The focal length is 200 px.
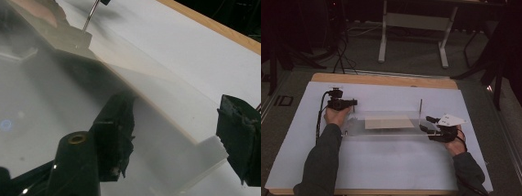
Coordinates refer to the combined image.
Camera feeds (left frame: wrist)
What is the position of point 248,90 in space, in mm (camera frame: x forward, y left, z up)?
(245, -155, 10)

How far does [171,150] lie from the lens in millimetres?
183

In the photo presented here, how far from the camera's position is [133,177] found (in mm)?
165

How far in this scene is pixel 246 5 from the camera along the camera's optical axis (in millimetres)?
1455

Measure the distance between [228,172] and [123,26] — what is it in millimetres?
293

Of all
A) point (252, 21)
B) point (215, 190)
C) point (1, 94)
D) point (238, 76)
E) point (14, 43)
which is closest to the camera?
point (215, 190)

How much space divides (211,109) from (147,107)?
73 millimetres

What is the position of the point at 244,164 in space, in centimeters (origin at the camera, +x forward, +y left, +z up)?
(7.2, -4.4, -2.6)

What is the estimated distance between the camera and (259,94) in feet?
0.782

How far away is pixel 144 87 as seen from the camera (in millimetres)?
246

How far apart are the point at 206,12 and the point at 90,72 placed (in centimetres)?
150.1

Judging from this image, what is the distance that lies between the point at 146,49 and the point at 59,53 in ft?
0.412

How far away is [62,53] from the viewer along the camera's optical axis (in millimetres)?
295

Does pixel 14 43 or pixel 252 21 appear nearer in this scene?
pixel 14 43

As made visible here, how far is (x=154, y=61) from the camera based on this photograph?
0.287 metres

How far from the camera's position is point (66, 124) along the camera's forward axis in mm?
205

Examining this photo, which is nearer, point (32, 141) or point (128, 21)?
point (32, 141)
